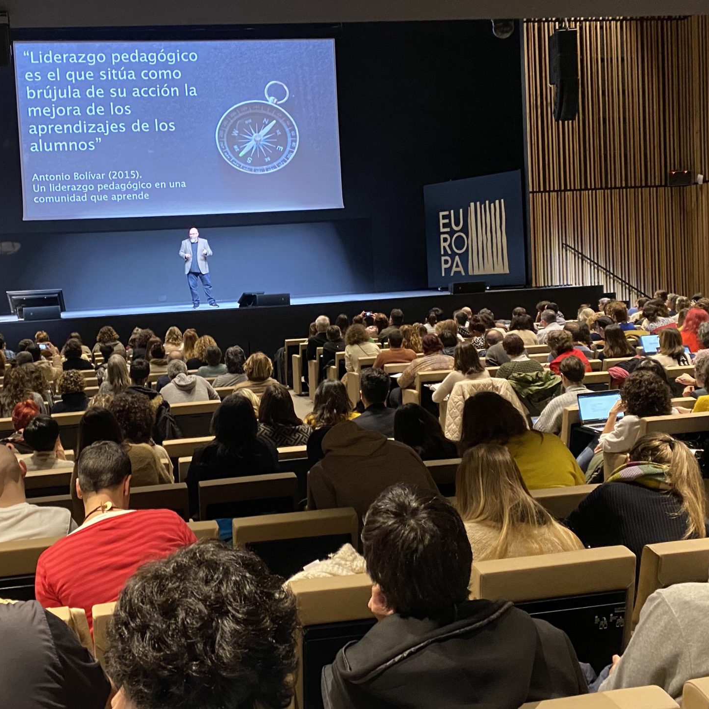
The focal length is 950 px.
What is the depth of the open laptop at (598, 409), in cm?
503.1
